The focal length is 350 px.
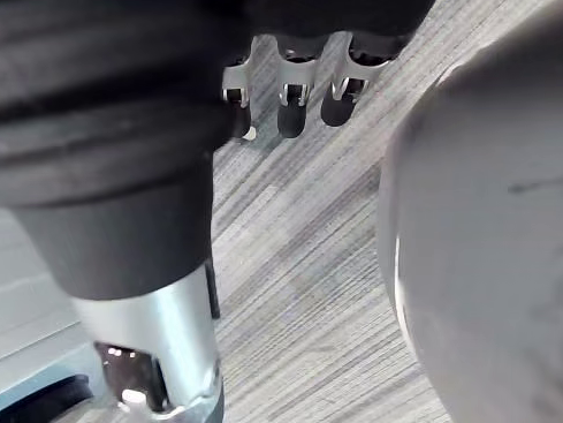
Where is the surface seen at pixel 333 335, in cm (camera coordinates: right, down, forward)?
(9.1, 22.2, 63.1)

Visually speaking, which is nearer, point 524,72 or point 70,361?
point 524,72

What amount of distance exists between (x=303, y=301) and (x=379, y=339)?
14.0cm

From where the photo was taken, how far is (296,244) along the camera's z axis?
2.059 ft

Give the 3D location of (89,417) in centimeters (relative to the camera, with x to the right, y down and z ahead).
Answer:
(-48.9, 52.7, 82.4)

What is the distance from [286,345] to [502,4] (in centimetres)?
62.8

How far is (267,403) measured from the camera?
68.4 centimetres

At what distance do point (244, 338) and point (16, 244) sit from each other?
439 mm

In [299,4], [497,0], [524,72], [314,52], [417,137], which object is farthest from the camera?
[497,0]

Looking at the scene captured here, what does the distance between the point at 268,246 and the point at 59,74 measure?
605 mm

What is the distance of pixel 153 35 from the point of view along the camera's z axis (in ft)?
0.149

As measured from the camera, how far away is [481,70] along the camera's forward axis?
0.106 metres

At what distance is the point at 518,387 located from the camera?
0.108m

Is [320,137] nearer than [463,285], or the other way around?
[463,285]

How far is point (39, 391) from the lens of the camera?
0.333m

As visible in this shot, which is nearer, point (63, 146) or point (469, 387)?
point (63, 146)

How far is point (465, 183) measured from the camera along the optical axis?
0.421 ft

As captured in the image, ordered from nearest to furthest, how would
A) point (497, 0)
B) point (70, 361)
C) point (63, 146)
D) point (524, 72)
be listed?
point (63, 146) < point (524, 72) < point (70, 361) < point (497, 0)

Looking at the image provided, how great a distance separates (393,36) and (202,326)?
89mm

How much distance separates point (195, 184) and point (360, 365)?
648mm

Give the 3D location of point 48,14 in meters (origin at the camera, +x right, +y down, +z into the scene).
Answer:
(-0.028, -0.024, 0.039)

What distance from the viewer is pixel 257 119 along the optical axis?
61.7cm

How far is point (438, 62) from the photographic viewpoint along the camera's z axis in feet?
1.755
